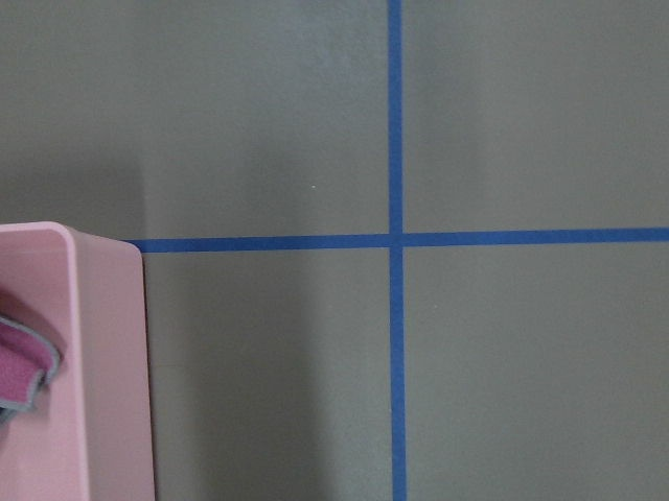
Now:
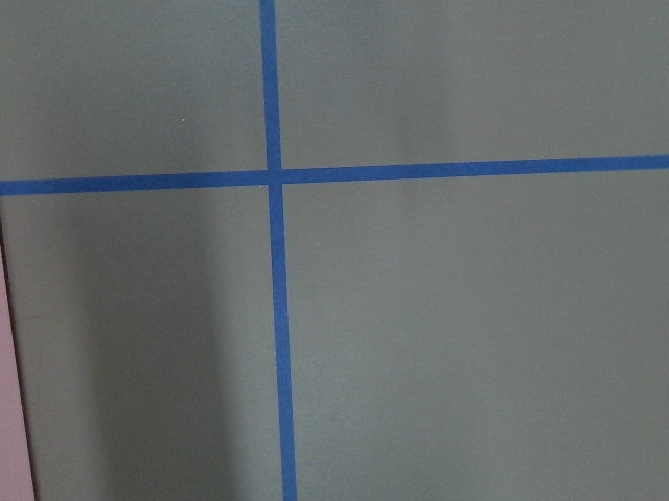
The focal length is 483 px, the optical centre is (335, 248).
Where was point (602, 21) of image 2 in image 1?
out of view
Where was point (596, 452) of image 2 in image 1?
out of view
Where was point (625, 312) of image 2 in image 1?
out of view
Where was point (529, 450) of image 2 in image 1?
[626, 473]
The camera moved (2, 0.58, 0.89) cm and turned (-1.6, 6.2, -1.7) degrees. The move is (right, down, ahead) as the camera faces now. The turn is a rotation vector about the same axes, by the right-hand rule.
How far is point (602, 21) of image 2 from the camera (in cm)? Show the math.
Match in image 1: out of view, so can't triangulate
Estimated depth ≈ 33.8 cm
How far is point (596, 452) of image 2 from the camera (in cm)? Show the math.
Match in image 1: out of view, so can't triangulate
Estimated depth ≈ 36.3 cm
